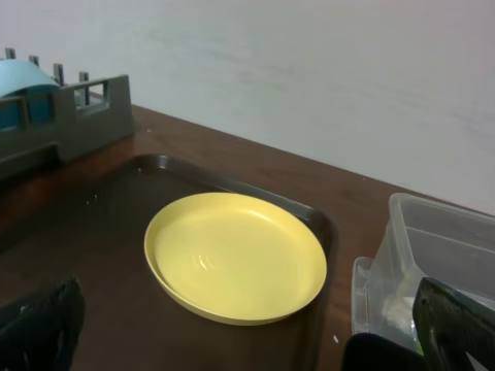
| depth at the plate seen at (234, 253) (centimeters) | 35.6 |
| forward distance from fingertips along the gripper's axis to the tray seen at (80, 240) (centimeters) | 20.7 |
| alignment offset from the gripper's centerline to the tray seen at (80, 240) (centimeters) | left: 16.5 / down: 11.9 |
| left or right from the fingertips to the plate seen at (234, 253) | left |
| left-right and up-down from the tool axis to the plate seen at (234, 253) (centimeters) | left: 1.2 / down: 14.4 |
